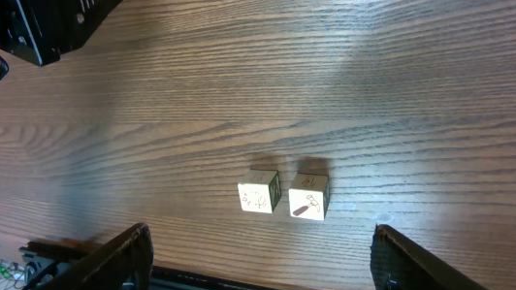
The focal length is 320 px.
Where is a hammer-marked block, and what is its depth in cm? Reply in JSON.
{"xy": [308, 191], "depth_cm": 26.8}
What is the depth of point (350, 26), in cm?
24.0
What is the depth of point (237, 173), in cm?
32.6
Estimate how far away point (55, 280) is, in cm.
6.0
